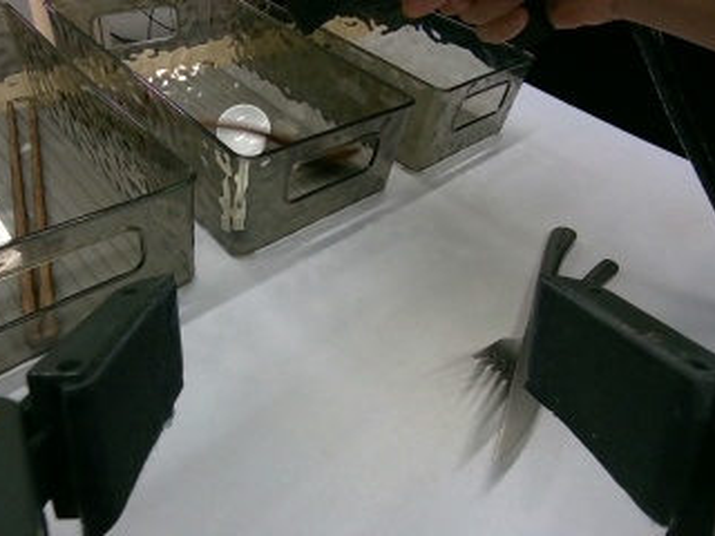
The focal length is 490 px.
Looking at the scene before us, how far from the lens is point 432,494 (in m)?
0.23

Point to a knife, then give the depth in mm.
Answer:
(517,418), 269 mm

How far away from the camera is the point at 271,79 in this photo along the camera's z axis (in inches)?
17.60

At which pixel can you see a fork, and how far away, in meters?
(490, 362), 0.292 meters

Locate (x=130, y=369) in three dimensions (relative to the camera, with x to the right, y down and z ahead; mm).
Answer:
(-36, 16, 73)

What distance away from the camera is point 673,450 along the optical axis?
0.233ft

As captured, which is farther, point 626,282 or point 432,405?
point 626,282

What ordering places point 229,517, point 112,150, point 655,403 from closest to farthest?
point 655,403
point 229,517
point 112,150

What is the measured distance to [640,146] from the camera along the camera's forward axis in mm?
551

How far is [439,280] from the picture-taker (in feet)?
1.09

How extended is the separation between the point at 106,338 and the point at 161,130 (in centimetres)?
26.9

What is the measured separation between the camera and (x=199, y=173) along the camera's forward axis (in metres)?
0.29

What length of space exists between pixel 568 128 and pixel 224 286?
436 mm

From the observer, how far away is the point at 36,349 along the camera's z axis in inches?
8.91

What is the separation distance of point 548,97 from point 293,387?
51.0 centimetres

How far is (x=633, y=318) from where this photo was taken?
83 mm

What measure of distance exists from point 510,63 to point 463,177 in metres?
0.13

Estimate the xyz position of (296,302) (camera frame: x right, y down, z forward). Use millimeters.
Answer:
(-38, 21, 293)

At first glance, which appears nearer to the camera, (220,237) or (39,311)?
(39,311)
